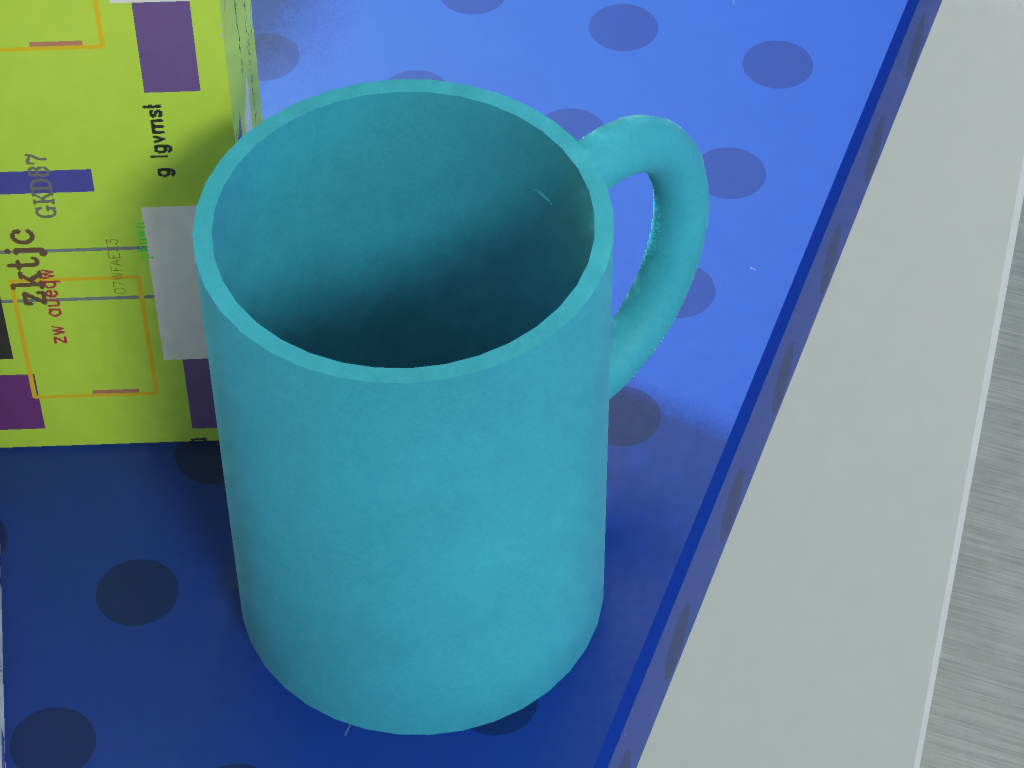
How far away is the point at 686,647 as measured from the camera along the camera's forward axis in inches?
44.40

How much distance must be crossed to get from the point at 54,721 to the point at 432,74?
6.97 inches

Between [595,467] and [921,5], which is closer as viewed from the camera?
[595,467]

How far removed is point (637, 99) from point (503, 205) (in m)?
0.127

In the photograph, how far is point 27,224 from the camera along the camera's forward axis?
49.8 cm

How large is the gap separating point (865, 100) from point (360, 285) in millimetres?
149

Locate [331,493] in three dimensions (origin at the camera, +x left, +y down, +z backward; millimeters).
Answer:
(29, 17, -453)

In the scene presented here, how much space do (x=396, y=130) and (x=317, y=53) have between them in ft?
0.468

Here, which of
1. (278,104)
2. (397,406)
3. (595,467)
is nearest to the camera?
(397,406)

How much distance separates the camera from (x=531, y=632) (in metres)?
0.489

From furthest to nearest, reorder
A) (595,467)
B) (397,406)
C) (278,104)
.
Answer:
(278,104) → (595,467) → (397,406)

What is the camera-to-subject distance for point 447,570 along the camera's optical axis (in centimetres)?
46.6

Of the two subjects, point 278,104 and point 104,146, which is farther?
point 278,104

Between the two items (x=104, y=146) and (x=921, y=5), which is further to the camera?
(x=921, y=5)

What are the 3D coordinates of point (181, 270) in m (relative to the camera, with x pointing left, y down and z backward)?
(0.059, -0.020, -0.508)

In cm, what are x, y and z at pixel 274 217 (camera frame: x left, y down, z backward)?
(4.0, -2.8, -47.9)

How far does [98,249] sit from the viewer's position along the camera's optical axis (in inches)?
19.82

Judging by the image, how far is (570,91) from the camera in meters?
0.607

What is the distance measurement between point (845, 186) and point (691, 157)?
0.105 m

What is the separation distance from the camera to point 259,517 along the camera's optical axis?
0.473 meters

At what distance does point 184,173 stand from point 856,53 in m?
0.183

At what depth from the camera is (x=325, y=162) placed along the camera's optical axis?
0.478m

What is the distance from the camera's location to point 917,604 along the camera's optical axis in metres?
1.056
